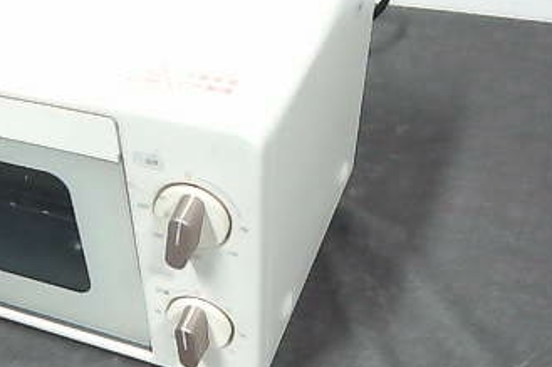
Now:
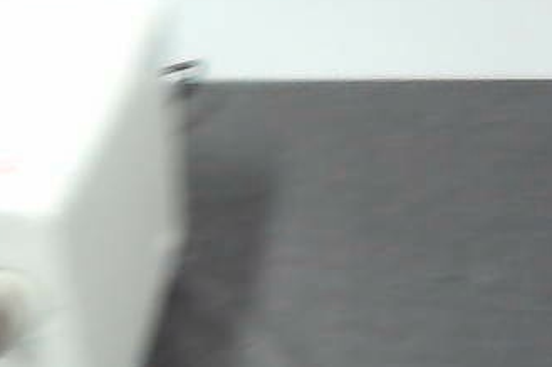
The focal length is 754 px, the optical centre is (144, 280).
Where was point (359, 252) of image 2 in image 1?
[545, 211]
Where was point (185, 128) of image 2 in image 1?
[369, 54]
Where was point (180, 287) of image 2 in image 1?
[347, 221]
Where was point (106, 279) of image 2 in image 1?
[294, 203]
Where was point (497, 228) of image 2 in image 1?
out of view
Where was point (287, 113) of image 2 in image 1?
[485, 52]
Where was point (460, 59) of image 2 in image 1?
out of view
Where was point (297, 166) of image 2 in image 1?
[488, 111]
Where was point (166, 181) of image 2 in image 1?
[357, 112]
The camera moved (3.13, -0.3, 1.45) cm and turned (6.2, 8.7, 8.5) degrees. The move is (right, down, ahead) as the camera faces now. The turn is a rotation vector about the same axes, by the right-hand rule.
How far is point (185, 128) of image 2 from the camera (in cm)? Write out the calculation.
Same point in image 1: (369, 54)
Lens distortion: small
With the camera's turn undone = (369, 54) rotated by (-6.2, -8.7, -8.5) degrees = (217, 125)
Parallax in x = 217 − 185 = 32 px
Pixels from centre = 217 − 144 = 73 px
Depth = (focal length × move right − pixels from centre × move ahead) / parallax = (754 × 3.13 − 73 × 1.45) / 32 = (2360.02 − 105.85) / 32 = 2254.17 / 32 = 70.4 cm
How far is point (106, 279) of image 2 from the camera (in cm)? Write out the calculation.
Same point in image 1: (294, 203)
Lens distortion: small
With the camera's turn undone = (294, 203) rotated by (-6.2, -8.7, -8.5) degrees = (171, 273)
Parallax in x = 171 − 106 = 65 px
Pixels from centre = 171 − 144 = 27 px
Depth = (focal length × move right − pixels from centre × move ahead) / parallax = (754 × 3.13 − 27 × 1.45) / 65 = (2360.02 − 39.15) / 65 = 2320.87 / 65 = 35.7 cm
